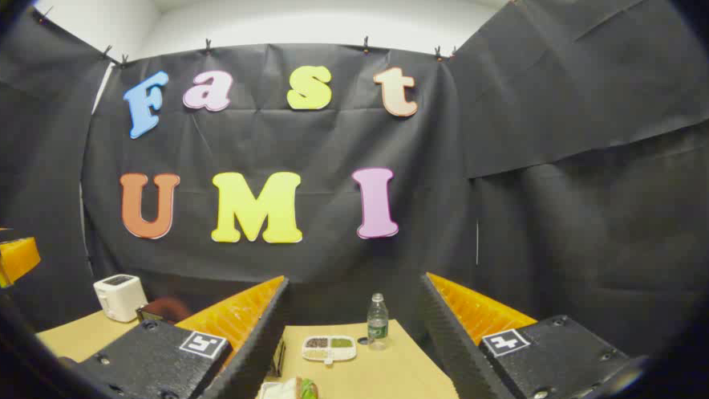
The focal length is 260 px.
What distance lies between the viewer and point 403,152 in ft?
3.383

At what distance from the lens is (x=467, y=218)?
103.1 centimetres

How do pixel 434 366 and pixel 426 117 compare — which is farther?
pixel 426 117

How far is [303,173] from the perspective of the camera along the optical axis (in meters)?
0.984

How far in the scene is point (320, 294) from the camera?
0.944m

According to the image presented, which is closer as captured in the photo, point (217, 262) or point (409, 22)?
point (217, 262)

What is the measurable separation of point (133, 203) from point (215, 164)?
42.0 cm

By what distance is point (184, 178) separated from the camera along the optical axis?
85.5cm

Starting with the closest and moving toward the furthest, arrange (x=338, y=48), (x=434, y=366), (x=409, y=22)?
(x=434, y=366) < (x=338, y=48) < (x=409, y=22)

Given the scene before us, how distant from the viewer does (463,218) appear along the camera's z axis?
1.033 m

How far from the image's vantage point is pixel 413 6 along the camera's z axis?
137.8 cm

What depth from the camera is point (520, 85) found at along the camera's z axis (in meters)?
0.675

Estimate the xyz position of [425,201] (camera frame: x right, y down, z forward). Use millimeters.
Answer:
(298, 11, 1056)

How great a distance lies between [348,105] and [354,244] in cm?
65.6

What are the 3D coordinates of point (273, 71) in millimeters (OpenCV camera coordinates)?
(-367, -643, 984)

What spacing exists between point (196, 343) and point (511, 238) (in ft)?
3.080

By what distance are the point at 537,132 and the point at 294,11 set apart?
1686mm

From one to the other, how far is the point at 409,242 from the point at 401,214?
136 mm

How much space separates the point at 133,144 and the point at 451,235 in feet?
4.723

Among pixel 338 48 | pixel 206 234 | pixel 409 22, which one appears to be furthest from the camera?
pixel 409 22

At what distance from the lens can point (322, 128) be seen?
1.012 metres

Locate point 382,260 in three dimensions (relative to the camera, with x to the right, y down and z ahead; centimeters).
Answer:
(11.3, 27.7, 100.0)

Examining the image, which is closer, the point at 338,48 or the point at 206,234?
the point at 206,234
